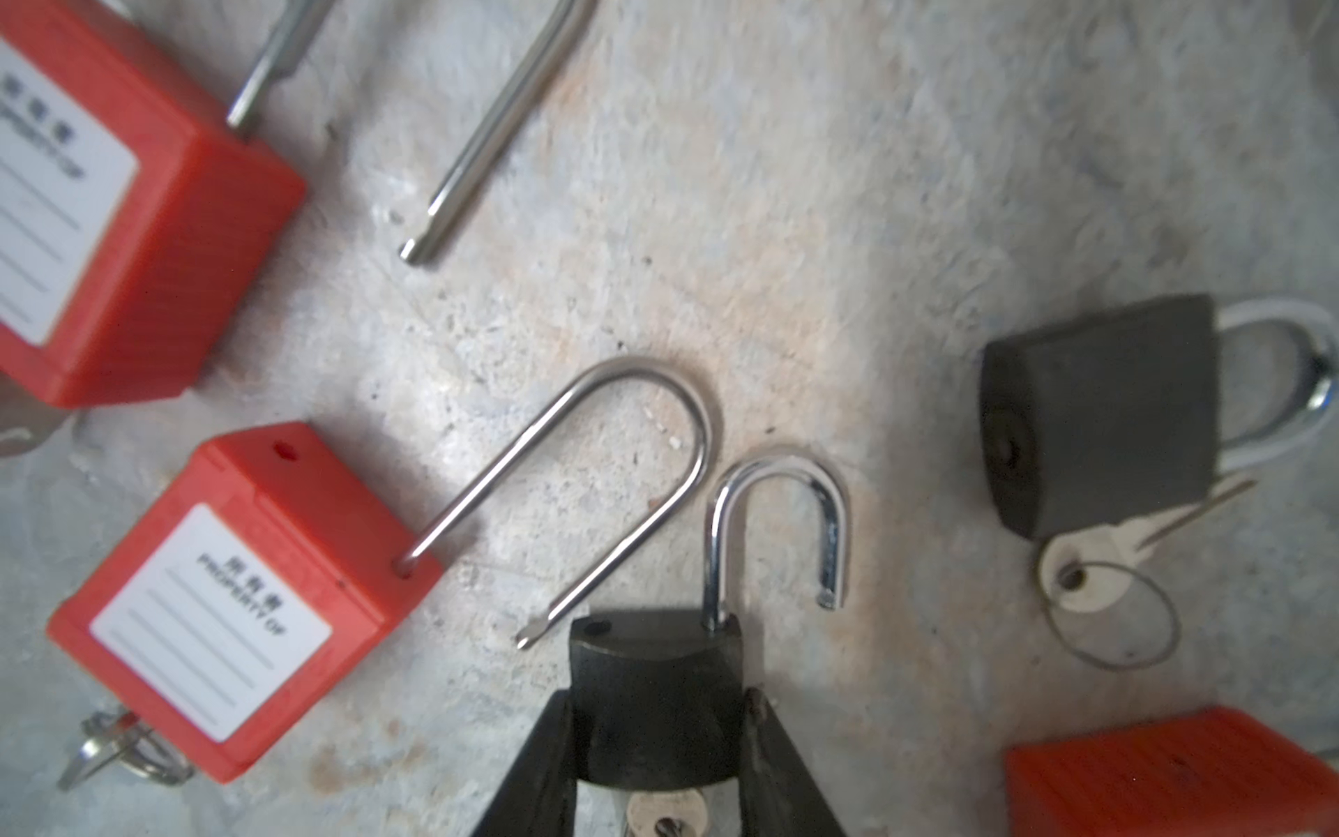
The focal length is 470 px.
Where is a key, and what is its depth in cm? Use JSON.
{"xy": [662, 808], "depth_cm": 9.5}
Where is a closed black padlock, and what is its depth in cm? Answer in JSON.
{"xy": [1102, 412], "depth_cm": 7.3}
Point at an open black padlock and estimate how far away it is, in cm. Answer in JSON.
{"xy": [652, 652], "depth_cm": 8.5}
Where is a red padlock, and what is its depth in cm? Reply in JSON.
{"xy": [238, 602], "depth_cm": 7.5}
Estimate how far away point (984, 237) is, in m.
0.078
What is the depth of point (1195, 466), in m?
0.074
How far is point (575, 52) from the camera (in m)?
0.075
